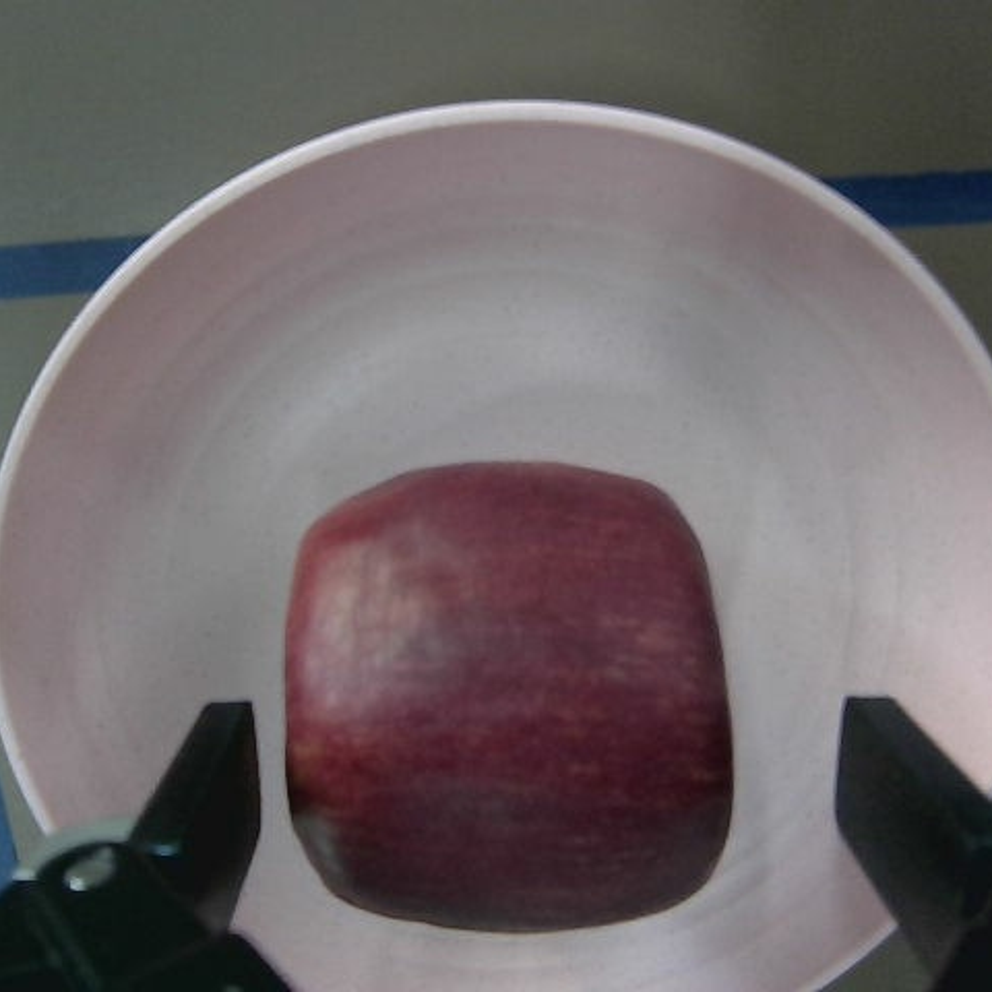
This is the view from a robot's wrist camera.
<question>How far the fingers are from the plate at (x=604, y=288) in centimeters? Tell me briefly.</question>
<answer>My estimate: 8.0 cm.</answer>
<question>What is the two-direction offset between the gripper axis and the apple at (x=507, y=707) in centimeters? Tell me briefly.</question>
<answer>0.7 cm to the left and 1.7 cm up.</answer>
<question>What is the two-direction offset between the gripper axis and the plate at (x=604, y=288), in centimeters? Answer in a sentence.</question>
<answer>It's 1.2 cm to the right and 7.1 cm up in the gripper's frame.</answer>
